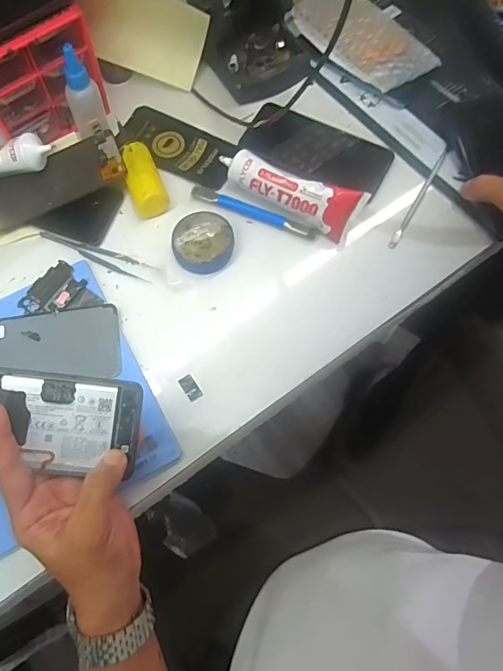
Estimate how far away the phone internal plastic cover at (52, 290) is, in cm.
44.7
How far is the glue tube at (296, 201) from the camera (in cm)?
45.3
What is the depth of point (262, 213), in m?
0.464
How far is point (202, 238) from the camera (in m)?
0.449
